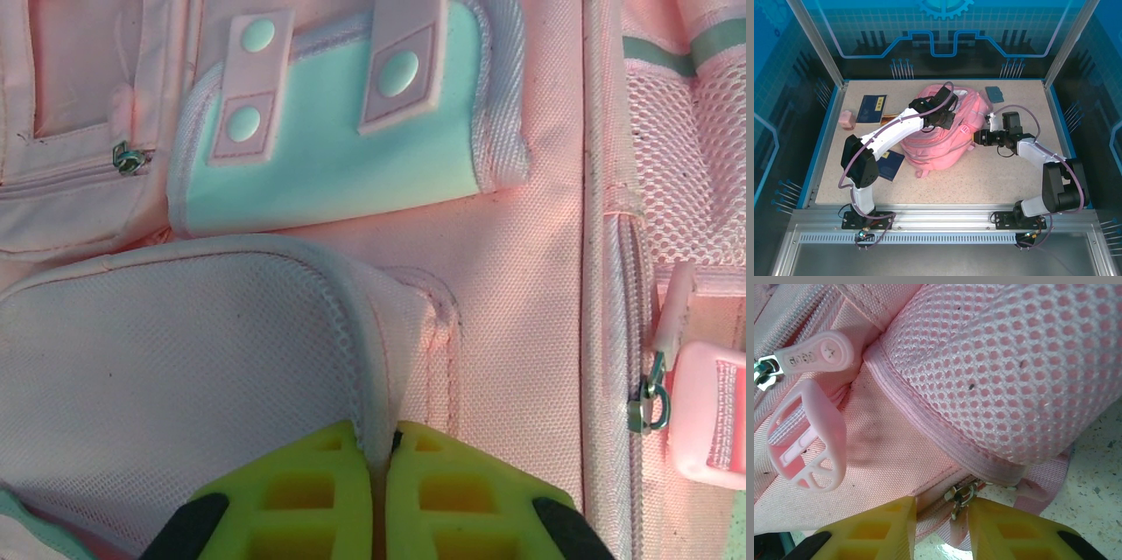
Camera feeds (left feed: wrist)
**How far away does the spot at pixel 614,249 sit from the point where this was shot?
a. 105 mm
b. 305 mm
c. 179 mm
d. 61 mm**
a

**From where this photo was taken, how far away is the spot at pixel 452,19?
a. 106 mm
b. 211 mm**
a

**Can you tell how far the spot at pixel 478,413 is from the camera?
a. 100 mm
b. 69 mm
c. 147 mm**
a

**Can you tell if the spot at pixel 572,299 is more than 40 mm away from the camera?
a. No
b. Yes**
b

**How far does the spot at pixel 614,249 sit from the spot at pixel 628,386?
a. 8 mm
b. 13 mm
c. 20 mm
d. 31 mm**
d

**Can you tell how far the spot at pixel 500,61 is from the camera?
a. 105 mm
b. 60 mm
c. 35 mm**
a

